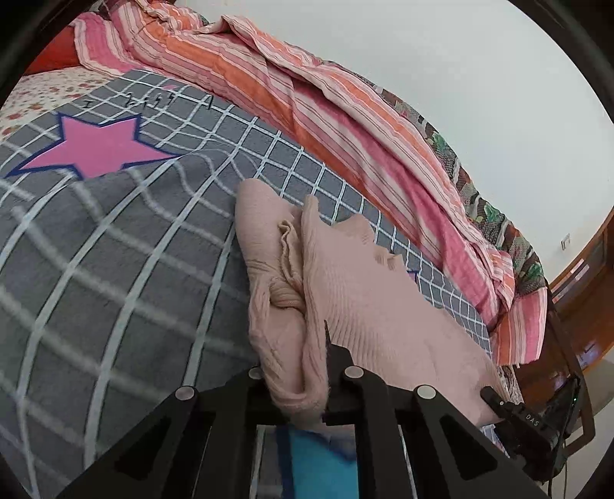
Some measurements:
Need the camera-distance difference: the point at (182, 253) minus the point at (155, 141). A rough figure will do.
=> -5 cm
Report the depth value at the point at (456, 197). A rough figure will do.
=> 49 cm
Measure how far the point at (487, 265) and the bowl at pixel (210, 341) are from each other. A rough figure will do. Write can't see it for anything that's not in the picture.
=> can't see it
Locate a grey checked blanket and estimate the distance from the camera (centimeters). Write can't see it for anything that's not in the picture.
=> (114, 268), 10 cm
